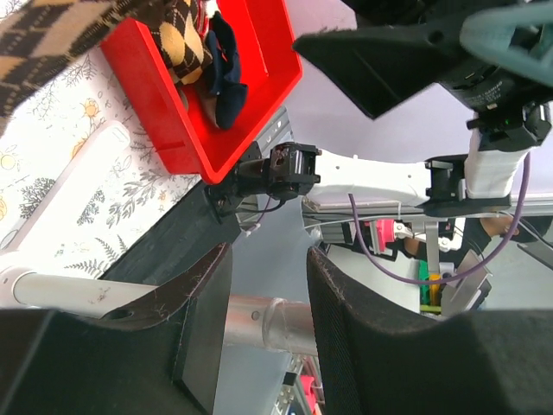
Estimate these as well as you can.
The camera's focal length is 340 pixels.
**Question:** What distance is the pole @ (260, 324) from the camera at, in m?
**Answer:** roughly 0.148 metres

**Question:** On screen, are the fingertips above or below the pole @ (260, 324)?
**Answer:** above

